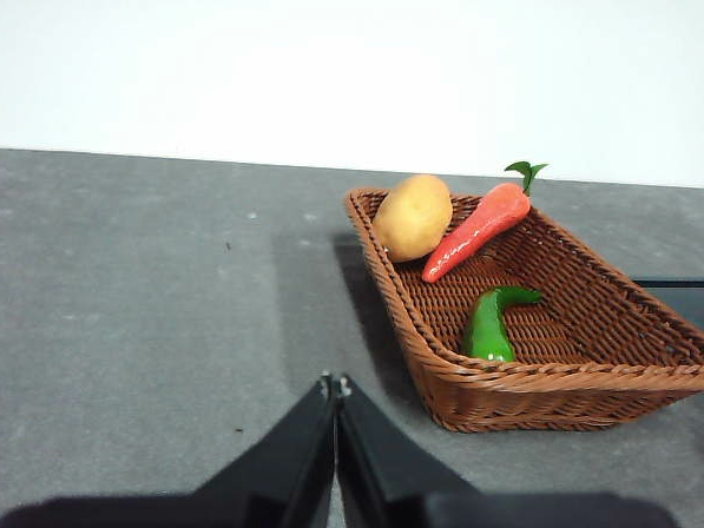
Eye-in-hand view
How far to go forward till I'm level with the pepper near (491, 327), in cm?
21.0
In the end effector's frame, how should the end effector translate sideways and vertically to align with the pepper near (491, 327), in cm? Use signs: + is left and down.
-10.4, 8.1
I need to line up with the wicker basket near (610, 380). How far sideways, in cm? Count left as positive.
-14.6
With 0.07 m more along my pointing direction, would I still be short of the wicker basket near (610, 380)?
Yes
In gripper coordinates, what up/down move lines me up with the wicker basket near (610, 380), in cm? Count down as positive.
7.7
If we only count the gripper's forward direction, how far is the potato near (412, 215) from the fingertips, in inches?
13.0
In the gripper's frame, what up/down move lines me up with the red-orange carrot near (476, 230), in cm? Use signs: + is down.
5.3
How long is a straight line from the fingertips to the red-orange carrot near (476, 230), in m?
0.385
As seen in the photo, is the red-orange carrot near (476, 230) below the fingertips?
No
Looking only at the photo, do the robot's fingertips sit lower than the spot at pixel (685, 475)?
No
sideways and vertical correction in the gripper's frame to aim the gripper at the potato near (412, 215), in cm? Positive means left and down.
-6.5, 3.2
